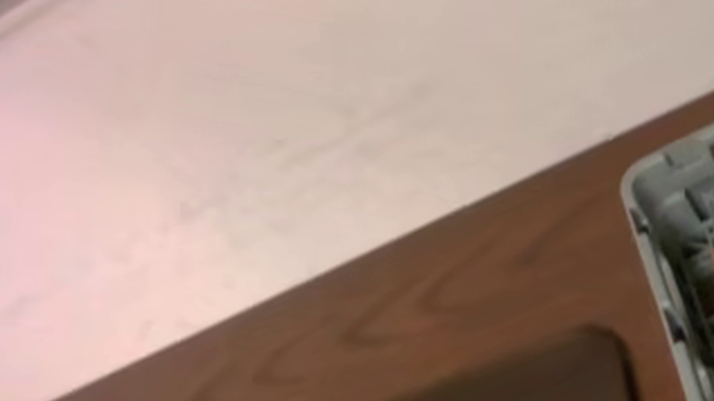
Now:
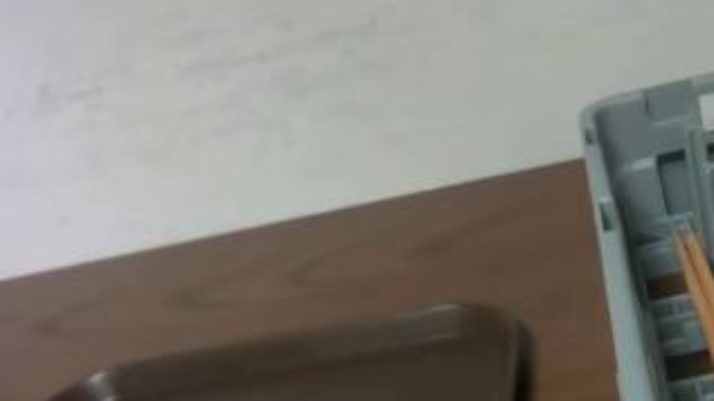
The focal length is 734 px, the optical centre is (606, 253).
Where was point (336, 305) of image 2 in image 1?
[472, 329]
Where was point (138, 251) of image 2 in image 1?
[289, 288]
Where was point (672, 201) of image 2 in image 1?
[702, 211]
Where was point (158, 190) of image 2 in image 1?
[290, 247]
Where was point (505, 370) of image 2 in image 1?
[617, 383]
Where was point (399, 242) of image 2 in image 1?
[494, 256]
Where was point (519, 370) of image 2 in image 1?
[625, 379]
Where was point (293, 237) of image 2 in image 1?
[408, 260]
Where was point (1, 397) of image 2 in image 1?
out of view
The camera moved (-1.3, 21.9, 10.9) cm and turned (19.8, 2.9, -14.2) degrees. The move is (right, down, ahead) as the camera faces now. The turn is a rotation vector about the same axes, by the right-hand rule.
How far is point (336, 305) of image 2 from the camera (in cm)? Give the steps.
In image 1: (472, 329)
Lens distortion: small
Corrected for the turn = (472, 329) rotated by (-19.8, -2.9, 14.2) degrees = (369, 560)
Disparity in y = 560 - 305 = 255 px
Pixels from centre = 560 - 253 = 307 px
Depth = (focal length * move down - pixels from centre * move ahead) / disparity = (734 * 21.9 - 307 * 10.9) / 255 = (16074.6 - 3346.3) / 255 = 12728.3 / 255 = 49.9 cm
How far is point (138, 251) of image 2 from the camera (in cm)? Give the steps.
In image 1: (289, 288)
Lens distortion: small
Corrected for the turn = (289, 288) rotated by (-19.8, -2.9, 14.2) degrees = (191, 464)
Disparity in y = 464 - 251 = 213 px
Pixels from centre = 464 - 253 = 211 px
Depth = (focal length * move down - pixels from centre * move ahead) / disparity = (734 * 21.9 - 211 * 10.9) / 213 = (16074.6 - 2299.9) / 213 = 13774.7 / 213 = 64.7 cm
